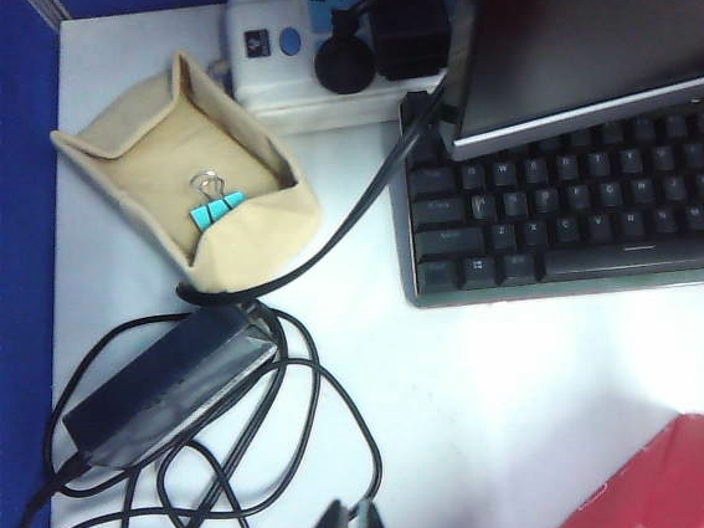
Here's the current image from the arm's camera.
[request] I'm about to grab the black power adapter. How wide is it?
[reply] Approximately 4.4 centimetres
[request] Guess how far the keyboard is from the lens.
[reply] Approximately 33.8 centimetres
[request] Of the black power adapter and the beige fabric tray, which one is farther from the camera?
[reply] The beige fabric tray
[request] The black power adapter, length end to end?
[reply] Approximately 10.6 centimetres
[request] Which is the more distant of the teal binder clip and the paper bag?
[reply] The teal binder clip
[request] What distance is the power strip from the camera at?
[reply] Approximately 36.4 centimetres
